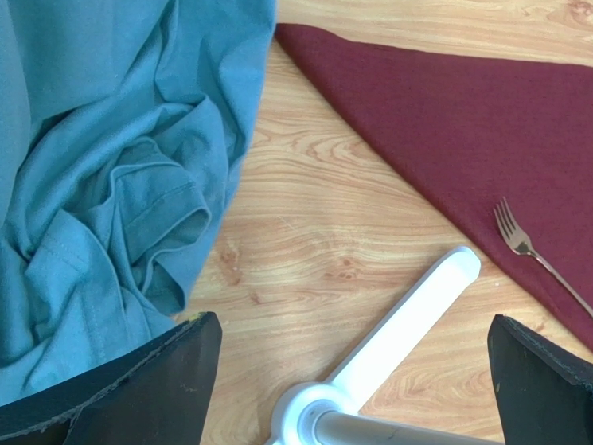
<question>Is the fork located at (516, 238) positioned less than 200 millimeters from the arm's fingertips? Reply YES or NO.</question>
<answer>NO</answer>
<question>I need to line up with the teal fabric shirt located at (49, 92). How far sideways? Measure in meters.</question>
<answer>Close to 0.165 meters to the left.</answer>
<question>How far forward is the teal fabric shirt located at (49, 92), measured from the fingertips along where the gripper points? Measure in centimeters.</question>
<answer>Still 16.4 centimeters.</answer>
